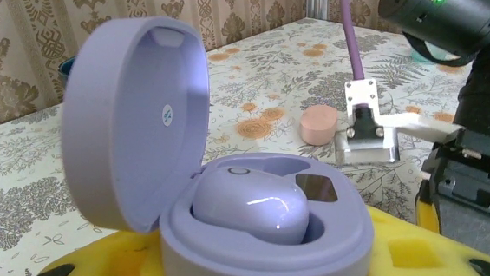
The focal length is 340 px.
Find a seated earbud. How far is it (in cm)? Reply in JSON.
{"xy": [264, 204], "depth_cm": 5.5}
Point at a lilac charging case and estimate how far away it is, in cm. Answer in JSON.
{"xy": [136, 106], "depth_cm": 6.9}
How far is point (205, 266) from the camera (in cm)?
4.7
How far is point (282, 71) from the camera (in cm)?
58.0
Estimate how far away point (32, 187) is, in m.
0.339
